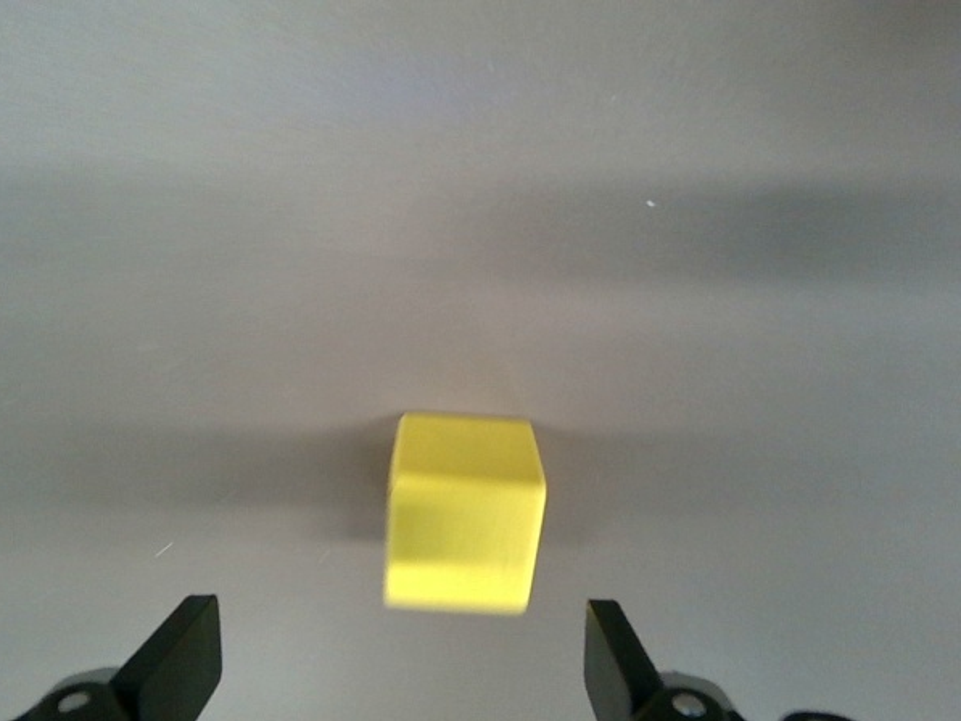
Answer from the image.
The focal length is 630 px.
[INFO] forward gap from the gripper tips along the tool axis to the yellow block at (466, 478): 3.9 cm
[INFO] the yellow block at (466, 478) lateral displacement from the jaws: right 1.6 cm
